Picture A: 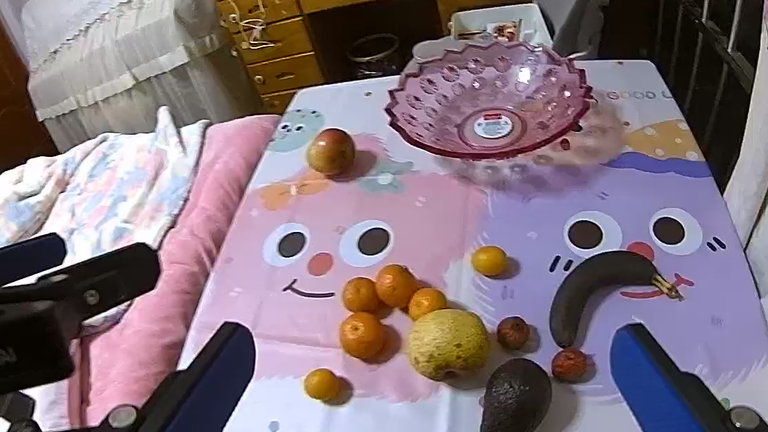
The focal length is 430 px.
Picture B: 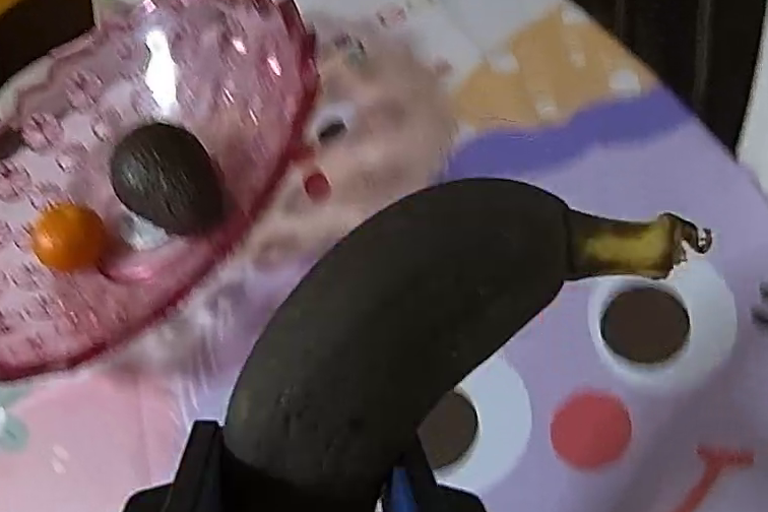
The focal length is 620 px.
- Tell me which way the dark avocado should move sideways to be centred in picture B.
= right
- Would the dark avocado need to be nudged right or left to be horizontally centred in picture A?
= left
